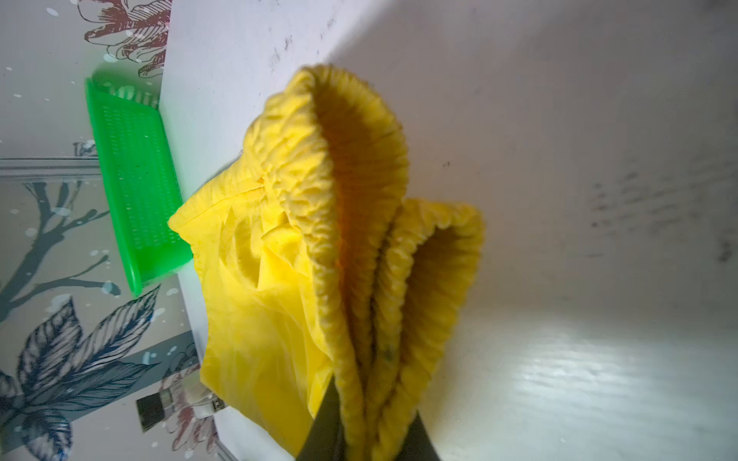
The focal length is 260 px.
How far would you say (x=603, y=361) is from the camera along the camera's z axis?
0.095 m

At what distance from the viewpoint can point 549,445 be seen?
0.371 ft

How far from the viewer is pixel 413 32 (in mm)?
125

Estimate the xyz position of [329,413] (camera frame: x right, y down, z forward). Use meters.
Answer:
(-0.010, 0.046, 0.068)

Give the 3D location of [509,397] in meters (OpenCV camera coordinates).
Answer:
(0.067, 0.076, 0.122)

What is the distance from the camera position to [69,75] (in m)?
0.465

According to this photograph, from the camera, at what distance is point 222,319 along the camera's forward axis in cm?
27.7

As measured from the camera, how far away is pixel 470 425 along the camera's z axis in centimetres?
13.9

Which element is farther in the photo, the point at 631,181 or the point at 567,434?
the point at 567,434

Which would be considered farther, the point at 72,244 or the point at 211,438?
the point at 211,438

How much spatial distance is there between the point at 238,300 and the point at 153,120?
0.477 m

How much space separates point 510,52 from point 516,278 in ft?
0.279

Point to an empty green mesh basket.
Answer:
(135, 179)

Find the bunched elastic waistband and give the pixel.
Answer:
[359,200]

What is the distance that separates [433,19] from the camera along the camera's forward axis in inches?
4.61

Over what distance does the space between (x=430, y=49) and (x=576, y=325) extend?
126mm

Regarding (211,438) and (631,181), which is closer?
(631,181)

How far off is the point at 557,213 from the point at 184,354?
905 mm

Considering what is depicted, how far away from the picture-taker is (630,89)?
0.079m
